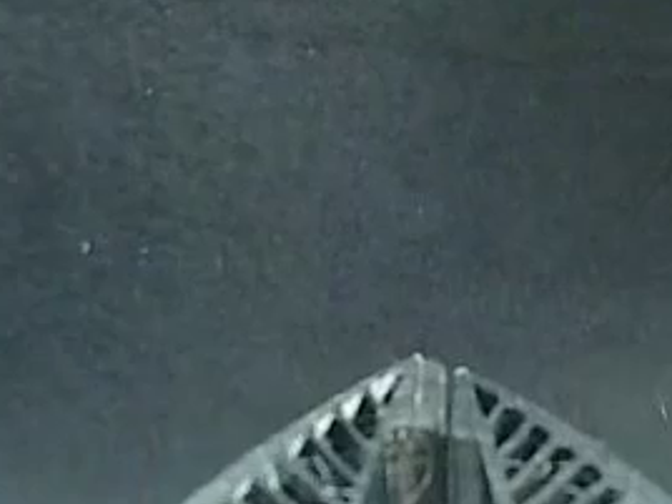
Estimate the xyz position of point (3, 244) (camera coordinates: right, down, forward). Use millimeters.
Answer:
(-67, -2, 243)

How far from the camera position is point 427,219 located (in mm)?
246

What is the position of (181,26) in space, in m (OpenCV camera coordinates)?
(-0.034, -0.050, 0.255)

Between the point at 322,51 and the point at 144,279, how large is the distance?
0.206 ft

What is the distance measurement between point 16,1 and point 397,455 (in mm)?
173

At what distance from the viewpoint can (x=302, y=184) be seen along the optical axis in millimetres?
247

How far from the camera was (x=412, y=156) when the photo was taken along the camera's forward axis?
0.25 m

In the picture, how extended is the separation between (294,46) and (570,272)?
0.258 ft

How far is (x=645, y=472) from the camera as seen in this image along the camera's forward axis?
23.2 centimetres

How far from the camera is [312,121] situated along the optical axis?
250 millimetres

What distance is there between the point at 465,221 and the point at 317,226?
0.03 metres

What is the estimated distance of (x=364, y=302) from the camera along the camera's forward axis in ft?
0.79

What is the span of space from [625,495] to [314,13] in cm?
17.4

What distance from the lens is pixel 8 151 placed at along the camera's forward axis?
24.8cm

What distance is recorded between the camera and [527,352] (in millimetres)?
239

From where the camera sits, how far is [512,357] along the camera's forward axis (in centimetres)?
23.9

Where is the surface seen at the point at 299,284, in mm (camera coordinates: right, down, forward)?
(-8, 7, 243)
